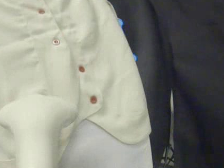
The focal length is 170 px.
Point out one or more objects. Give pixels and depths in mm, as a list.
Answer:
- cream shirt (36,63): 313 mm

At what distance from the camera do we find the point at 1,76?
0.270 meters

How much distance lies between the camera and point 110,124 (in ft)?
1.197

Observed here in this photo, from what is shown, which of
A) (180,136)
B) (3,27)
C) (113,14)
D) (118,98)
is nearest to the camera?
(3,27)

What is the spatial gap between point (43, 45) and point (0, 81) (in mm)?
124

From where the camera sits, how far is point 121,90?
398 millimetres

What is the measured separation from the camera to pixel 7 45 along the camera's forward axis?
0.291m

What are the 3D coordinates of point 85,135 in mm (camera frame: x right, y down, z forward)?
(-50, 118, 335)

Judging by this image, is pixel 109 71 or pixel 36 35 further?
pixel 109 71

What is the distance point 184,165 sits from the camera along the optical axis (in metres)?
1.051

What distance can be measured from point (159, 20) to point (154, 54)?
324 mm

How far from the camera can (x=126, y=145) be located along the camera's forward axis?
38.0 cm

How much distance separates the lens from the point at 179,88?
3.366 ft

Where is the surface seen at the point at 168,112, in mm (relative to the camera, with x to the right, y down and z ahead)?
(363, 176, 1042)

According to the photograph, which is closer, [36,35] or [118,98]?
[36,35]

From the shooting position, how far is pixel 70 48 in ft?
1.185

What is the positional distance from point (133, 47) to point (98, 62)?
603mm

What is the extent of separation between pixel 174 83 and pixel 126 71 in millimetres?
732
